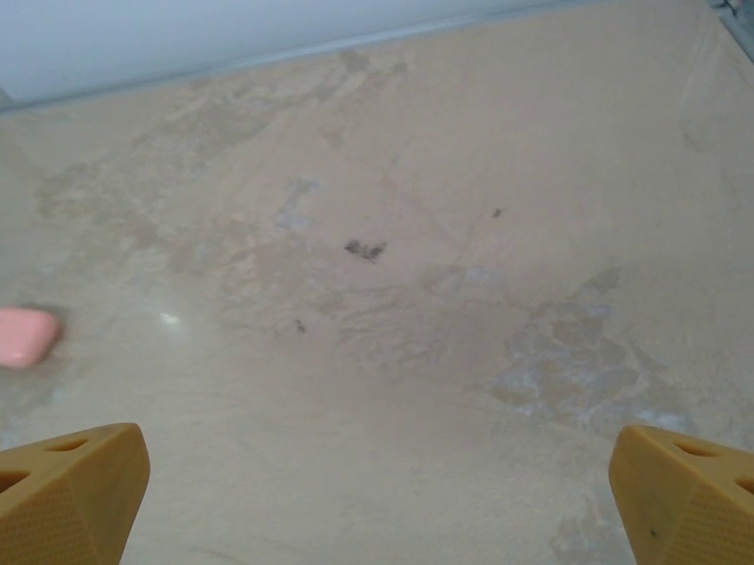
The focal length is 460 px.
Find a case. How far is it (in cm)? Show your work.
Location: (24, 337)
Edges: (31, 307), (31, 365)
Apparent size = 365 - 307 = 58 px
Physical size ≈ 4.6 cm
Depth = focal length · physical size / apparent size = 460 · 4.6 / 58 = 36.5 cm
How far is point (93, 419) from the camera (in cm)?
31.2
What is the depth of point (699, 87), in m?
0.370
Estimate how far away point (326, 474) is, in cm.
26.5
